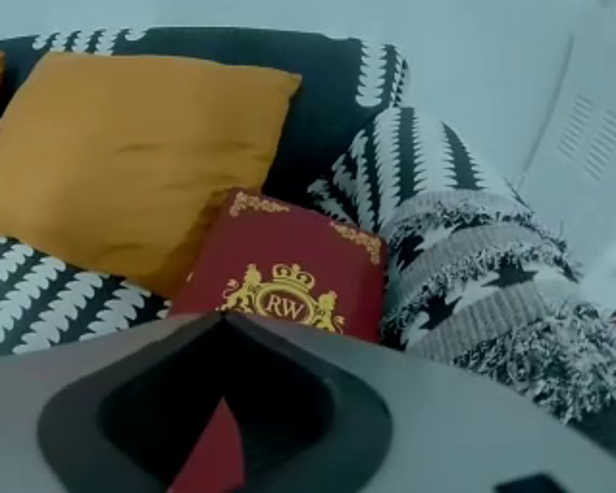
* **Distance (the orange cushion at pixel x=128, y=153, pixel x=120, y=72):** 16 cm
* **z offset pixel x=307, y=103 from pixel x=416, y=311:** 19 cm
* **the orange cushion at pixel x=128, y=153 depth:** 29 cm
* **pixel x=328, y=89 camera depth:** 45 cm
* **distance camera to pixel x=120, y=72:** 32 cm
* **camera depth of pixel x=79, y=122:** 29 cm
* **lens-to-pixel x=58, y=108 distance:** 29 cm
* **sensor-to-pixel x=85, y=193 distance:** 28 cm
